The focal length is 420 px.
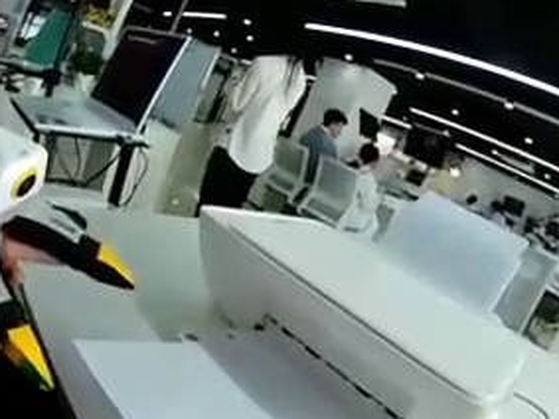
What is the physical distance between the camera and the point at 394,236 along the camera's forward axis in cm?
70.1

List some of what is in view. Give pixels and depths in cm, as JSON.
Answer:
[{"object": "printer", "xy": [360, 319], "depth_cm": 36.6}, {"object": "paper", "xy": [212, 418], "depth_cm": 33.1}]

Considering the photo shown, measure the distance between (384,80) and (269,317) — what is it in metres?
4.495

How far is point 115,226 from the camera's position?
0.773m

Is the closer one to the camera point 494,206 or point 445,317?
point 445,317

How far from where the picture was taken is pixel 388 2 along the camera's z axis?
3305 mm

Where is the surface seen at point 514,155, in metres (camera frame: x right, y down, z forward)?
(2.680, -0.698, 4.239)

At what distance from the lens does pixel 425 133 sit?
13.898 feet

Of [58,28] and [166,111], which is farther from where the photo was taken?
[166,111]

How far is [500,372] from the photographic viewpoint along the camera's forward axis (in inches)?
13.67

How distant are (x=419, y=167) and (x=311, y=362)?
4.053m

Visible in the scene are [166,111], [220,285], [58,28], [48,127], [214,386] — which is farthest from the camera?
[166,111]

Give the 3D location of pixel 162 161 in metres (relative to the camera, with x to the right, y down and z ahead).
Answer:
(-0.736, -0.313, 2.544)

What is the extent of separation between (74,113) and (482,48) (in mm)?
4092

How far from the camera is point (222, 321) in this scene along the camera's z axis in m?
0.573

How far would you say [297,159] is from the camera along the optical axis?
3849mm

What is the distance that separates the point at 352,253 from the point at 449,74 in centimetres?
459.0

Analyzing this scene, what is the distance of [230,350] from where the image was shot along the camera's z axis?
0.474 metres
